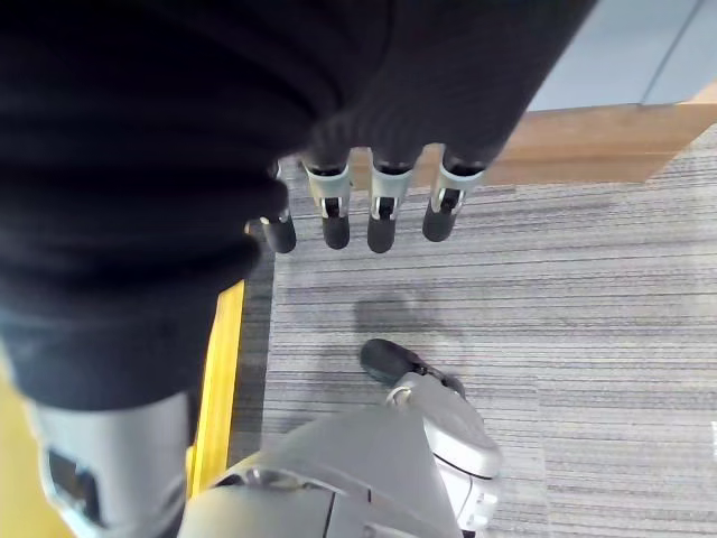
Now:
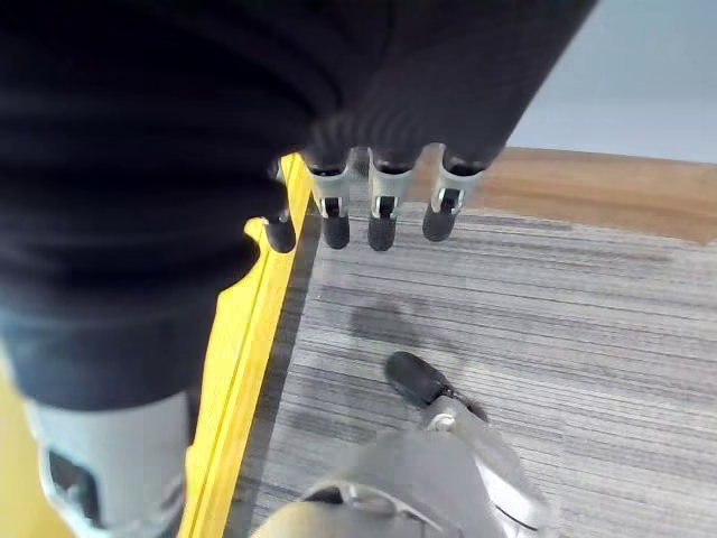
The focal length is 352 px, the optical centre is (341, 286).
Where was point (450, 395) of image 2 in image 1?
[423, 371]
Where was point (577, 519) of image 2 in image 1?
[562, 468]
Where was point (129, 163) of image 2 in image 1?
on the gripper
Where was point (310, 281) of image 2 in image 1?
[274, 287]
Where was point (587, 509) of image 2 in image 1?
[570, 456]
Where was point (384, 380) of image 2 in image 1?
[361, 370]
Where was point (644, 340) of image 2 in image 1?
[598, 285]
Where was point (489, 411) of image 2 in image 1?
[464, 381]
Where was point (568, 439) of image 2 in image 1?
[542, 393]
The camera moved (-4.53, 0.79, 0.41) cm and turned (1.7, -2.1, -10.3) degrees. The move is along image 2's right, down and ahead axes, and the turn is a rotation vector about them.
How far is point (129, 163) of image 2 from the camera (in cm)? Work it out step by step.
In image 1: it moves with the camera, so can't triangulate
Estimated depth ≈ 5.0 cm
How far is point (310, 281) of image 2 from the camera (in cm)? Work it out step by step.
In image 1: (274, 287)
Lens distortion: small
Without the rotation = (274, 287) rotated by (-1.7, 2.1, 10.3) degrees = (287, 287)
Disparity in x = 287 - 310 = -23 px
Pixels from centre = 287 - 341 = -54 px
Depth = (focal length * move right - pixels from centre * move ahead) / disparity = (352 * (-4.53) - (-54) * 0.41) / (-23) = (-1594.56 - (-22.14)) / (-23) = -1572.42 / (-23) = 68.4 cm
